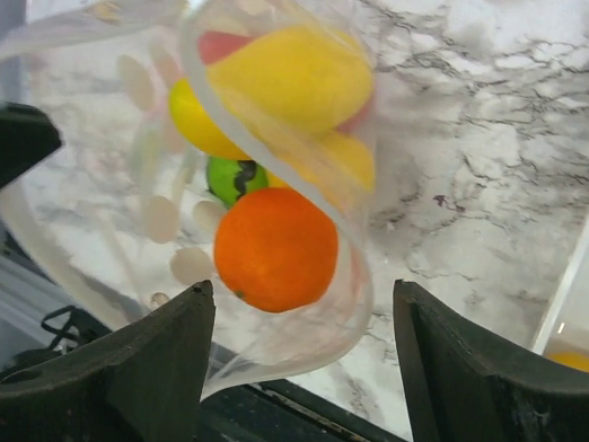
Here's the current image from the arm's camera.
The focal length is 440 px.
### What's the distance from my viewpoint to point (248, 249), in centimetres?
Point (248, 249) sits about 23.3 centimetres away.

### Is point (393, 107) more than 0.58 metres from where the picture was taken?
no

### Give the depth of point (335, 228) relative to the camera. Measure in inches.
Around 10.3 inches.

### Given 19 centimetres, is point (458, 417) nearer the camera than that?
yes

